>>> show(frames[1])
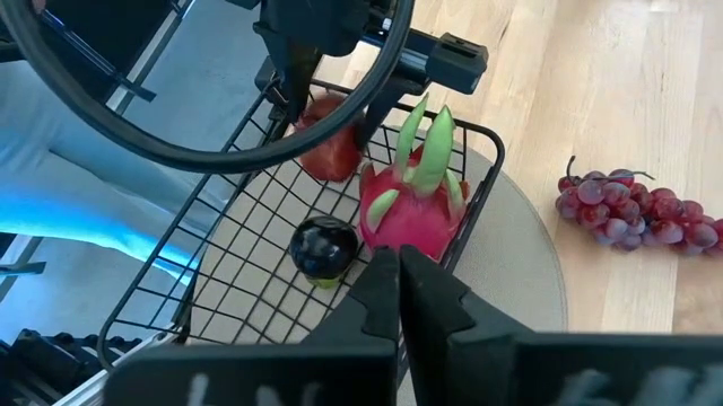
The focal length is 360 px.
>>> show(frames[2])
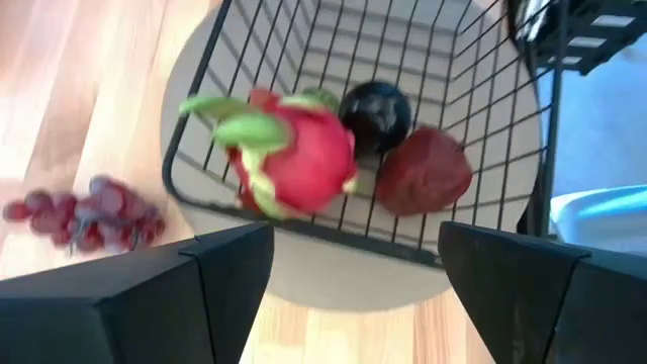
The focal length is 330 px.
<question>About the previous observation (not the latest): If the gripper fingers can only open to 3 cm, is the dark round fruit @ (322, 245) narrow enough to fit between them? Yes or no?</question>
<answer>No.</answer>
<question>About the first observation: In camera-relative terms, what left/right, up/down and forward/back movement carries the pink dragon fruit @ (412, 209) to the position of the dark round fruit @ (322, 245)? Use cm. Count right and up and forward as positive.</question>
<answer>[-7.4, -3.4, 5.8]</answer>
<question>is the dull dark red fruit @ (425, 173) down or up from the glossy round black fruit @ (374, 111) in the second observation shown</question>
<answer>down</answer>
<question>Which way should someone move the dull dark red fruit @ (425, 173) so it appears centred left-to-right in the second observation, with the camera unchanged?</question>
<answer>left</answer>
